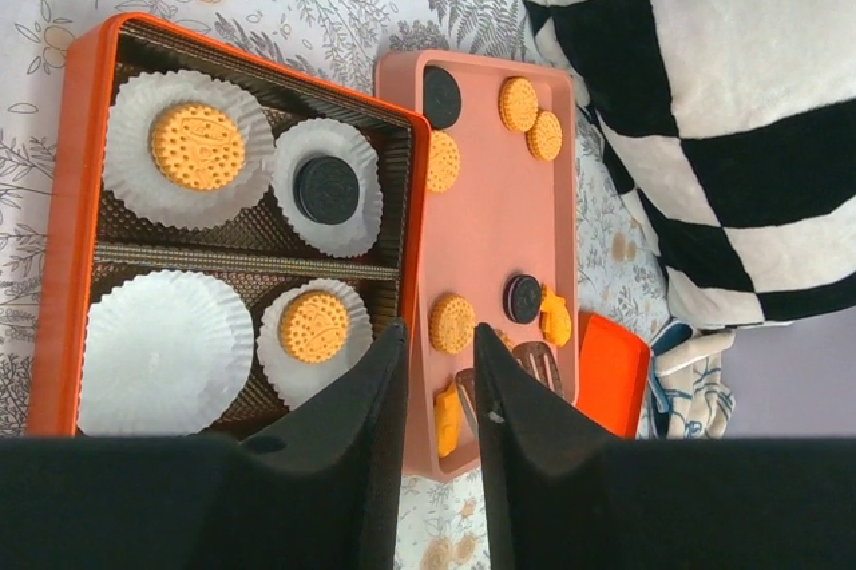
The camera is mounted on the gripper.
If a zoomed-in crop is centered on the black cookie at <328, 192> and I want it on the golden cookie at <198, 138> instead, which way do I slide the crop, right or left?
Left
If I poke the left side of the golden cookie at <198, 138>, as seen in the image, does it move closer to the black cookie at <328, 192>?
Yes
